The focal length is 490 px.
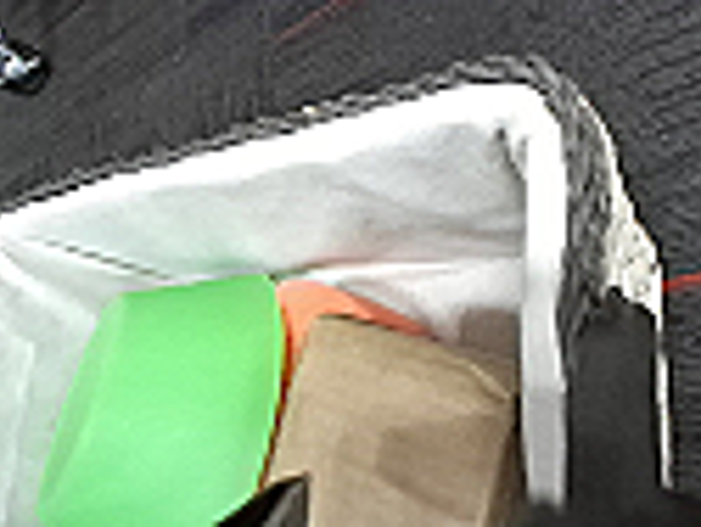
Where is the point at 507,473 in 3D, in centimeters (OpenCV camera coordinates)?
(4.3, 5.7, 13.0)

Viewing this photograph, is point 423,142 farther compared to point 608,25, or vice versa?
point 608,25

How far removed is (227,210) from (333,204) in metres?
0.057

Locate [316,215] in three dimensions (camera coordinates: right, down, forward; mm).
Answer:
(-15, -23, 236)

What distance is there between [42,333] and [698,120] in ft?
1.420

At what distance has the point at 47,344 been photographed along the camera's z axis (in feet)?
1.156

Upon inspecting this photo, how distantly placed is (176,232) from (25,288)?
0.446ft

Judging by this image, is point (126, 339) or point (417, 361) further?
point (126, 339)

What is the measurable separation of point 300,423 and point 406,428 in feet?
0.141

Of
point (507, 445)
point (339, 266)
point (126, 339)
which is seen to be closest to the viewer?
point (507, 445)

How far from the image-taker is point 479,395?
5.32 inches

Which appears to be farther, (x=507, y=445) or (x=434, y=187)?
(x=434, y=187)

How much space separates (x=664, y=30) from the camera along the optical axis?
27.8cm

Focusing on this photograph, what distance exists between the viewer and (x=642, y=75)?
280 mm

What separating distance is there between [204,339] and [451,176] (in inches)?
6.32

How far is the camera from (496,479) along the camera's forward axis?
0.419 feet

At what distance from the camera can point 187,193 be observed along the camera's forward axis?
0.231m

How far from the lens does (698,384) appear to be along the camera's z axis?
23.0 cm

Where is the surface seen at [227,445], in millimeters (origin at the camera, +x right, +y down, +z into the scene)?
(-59, 88, 240)

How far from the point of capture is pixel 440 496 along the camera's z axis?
134 mm

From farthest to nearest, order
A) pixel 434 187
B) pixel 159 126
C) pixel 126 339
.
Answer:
pixel 159 126
pixel 126 339
pixel 434 187

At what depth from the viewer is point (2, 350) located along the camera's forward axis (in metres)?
0.334

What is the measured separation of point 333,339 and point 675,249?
198mm
